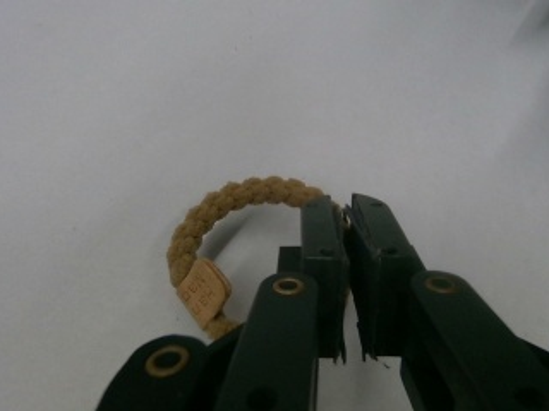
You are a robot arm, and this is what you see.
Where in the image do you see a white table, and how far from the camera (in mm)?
(x=488, y=110), 149 millimetres
